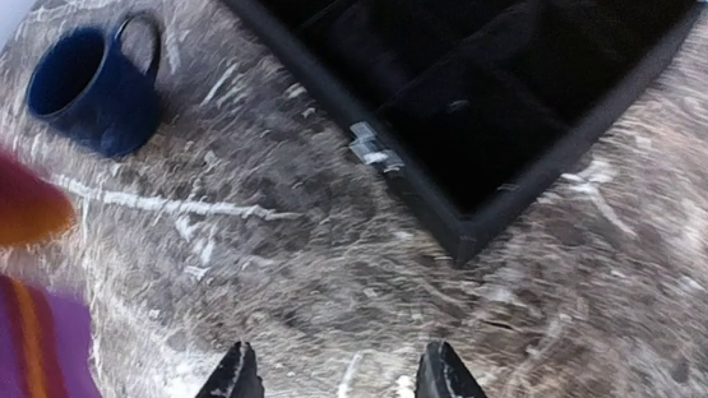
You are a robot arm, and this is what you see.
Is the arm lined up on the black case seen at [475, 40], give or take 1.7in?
no

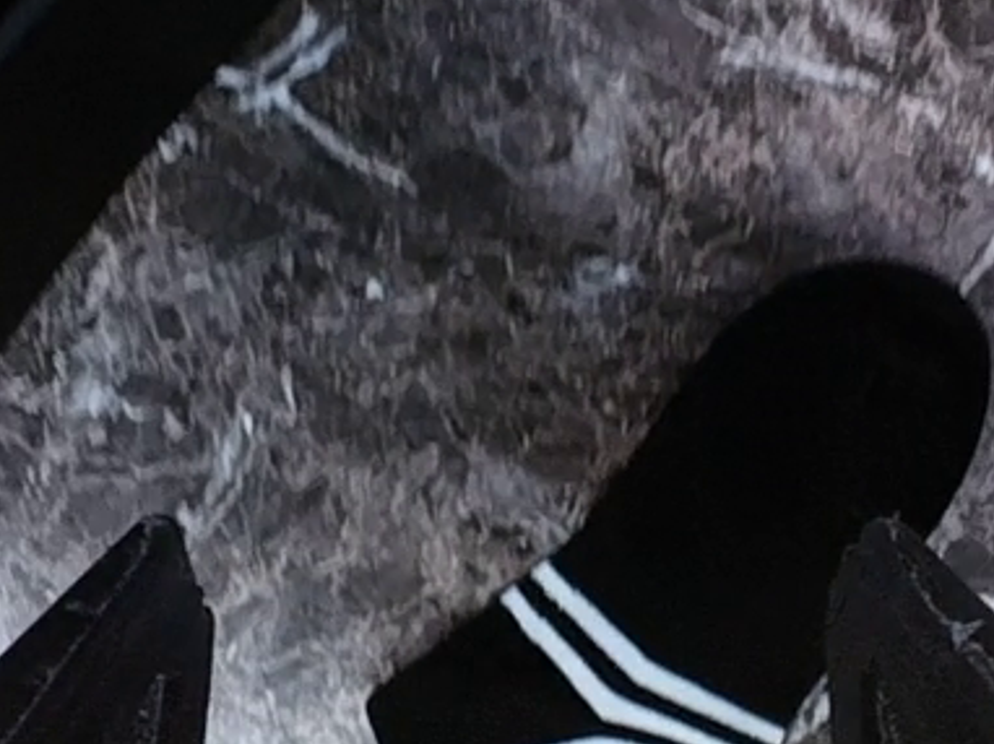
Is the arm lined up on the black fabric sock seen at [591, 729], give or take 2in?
no

